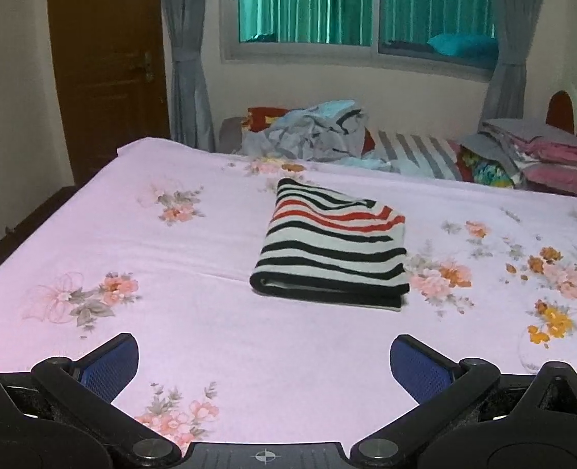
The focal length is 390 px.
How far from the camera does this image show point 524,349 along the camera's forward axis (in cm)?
47.1

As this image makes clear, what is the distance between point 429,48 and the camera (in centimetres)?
198.5

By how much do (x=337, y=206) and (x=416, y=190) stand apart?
0.885 ft

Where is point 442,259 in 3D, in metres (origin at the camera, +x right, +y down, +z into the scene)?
(0.277, 0.044, 0.654)

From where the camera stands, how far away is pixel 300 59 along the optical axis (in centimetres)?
199.5

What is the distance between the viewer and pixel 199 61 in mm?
1958

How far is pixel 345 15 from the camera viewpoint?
1.935 metres

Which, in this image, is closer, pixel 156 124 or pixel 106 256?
pixel 106 256

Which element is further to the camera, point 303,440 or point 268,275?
point 268,275

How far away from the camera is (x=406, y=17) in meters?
1.902

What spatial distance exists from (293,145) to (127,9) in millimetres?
1329

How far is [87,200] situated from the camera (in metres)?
0.748

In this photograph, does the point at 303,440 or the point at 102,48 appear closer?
the point at 303,440

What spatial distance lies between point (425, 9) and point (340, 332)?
6.908 ft

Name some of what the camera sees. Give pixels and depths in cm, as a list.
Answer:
- door (106, 42): 190.9 cm
- pink floral bed sheet (184, 337): 48.4 cm
- folded garment (333, 244): 61.6 cm

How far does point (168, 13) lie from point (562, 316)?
2.091 metres

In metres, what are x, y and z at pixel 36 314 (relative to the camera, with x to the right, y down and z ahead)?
(-0.381, 0.119, 0.485)

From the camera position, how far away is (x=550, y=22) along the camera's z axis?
1.655 m
